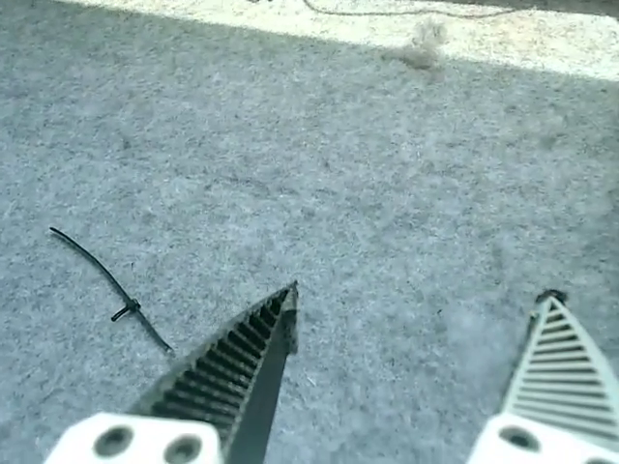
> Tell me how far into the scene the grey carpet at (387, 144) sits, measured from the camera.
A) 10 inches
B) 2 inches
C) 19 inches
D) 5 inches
A)
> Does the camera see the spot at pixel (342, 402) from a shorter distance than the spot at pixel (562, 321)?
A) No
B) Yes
A)
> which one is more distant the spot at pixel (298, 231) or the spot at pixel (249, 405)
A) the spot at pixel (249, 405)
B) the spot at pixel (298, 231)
B)
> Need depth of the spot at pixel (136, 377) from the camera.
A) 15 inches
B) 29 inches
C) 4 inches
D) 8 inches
D)
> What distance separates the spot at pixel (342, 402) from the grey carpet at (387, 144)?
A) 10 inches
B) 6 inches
B)
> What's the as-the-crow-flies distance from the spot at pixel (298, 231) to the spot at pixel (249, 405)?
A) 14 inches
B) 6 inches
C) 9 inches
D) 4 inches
B)
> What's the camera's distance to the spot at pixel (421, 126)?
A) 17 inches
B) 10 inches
B)
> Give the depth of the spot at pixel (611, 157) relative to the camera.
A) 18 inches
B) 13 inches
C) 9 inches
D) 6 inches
C)
